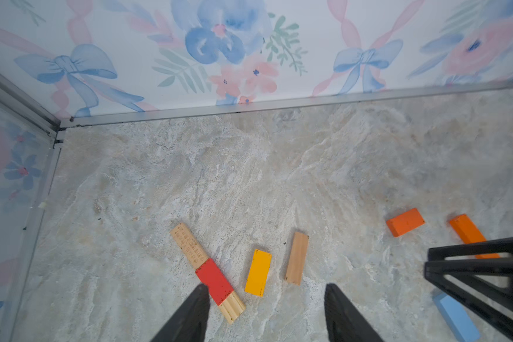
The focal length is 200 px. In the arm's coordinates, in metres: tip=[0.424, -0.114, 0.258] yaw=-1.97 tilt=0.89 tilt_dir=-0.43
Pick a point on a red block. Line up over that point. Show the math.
Red block: at (208, 272)
Going straight down, the gripper lands at: (262, 278)
Error right in the picture ~ -0.083 m
Error up in the picture ~ 0.008 m
Picture right, in the arm's axes = (cos(yaw), sin(yaw)) = (cos(-1.97), sin(-1.97)) = (-0.389, -0.921)
Picture up, in the arm's axes = (-sin(yaw), cos(yaw)) = (0.921, -0.389)
Move = error right * picture right + error up * picture up = -0.083 * (-0.389, -0.921) + 0.008 * (0.921, -0.389) = (0.040, 0.073) m
New position = tip + move = (0.424, -0.114) + (0.040, 0.073) = (0.464, -0.041) m
Distance to move = sqrt(0.040**2 + 0.073**2) = 0.083 m
Lined up before the move (within 0.02 m)? 0.083 >= 0.02, so no
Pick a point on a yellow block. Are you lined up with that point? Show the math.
Yellow block: at (261, 258)
Going straight down, the gripper lands at: (262, 278)
Error right in the picture ~ -0.001 m
Error up in the picture ~ 0.029 m
Picture right, in the arm's axes = (cos(yaw), sin(yaw)) = (cos(-1.97), sin(-1.97)) = (-0.389, -0.921)
Picture up, in the arm's axes = (-sin(yaw), cos(yaw)) = (0.921, -0.389)
Move = error right * picture right + error up * picture up = -0.001 * (-0.389, -0.921) + 0.029 * (0.921, -0.389) = (0.027, -0.010) m
New position = tip + move = (0.424, -0.114) + (0.027, -0.010) = (0.451, -0.124) m
Distance to move = sqrt(0.027**2 + (-0.010)**2) = 0.029 m
Lined up (within 0.02 m)? 0.029 >= 0.02, so no
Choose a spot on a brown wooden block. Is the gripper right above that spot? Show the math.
Brown wooden block: at (296, 262)
Going straight down, the gripper lands at: (262, 278)
Error right in the picture ~ 0.056 m
Error up in the picture ~ 0.021 m
Picture right, in the arm's axes = (cos(yaw), sin(yaw)) = (cos(-1.97), sin(-1.97)) = (-0.389, -0.921)
Picture up, in the arm's axes = (-sin(yaw), cos(yaw)) = (0.921, -0.389)
Move = error right * picture right + error up * picture up = 0.056 * (-0.389, -0.921) + 0.021 * (0.921, -0.389) = (-0.002, -0.060) m
New position = tip + move = (0.424, -0.114) + (-0.002, -0.060) = (0.422, -0.174) m
Distance to move = sqrt((-0.002)**2 + (-0.060)**2) = 0.060 m
Lined up (within 0.02 m)? 0.060 >= 0.02, so no
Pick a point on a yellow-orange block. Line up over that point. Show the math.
Yellow-orange block: at (465, 228)
Going straight down, the gripper lands at: (262, 278)
Error right in the picture ~ 0.359 m
Error up in the picture ~ 0.075 m
Picture right, in the arm's axes = (cos(yaw), sin(yaw)) = (cos(-1.97), sin(-1.97)) = (-0.389, -0.921)
Picture up, in the arm's axes = (-sin(yaw), cos(yaw)) = (0.921, -0.389)
Move = error right * picture right + error up * picture up = 0.359 * (-0.389, -0.921) + 0.075 * (0.921, -0.389) = (-0.071, -0.360) m
New position = tip + move = (0.424, -0.114) + (-0.071, -0.360) = (0.353, -0.474) m
Distance to move = sqrt((-0.071)**2 + (-0.360)**2) = 0.367 m
Lined up before the move (within 0.02 m)? 0.367 >= 0.02, so no
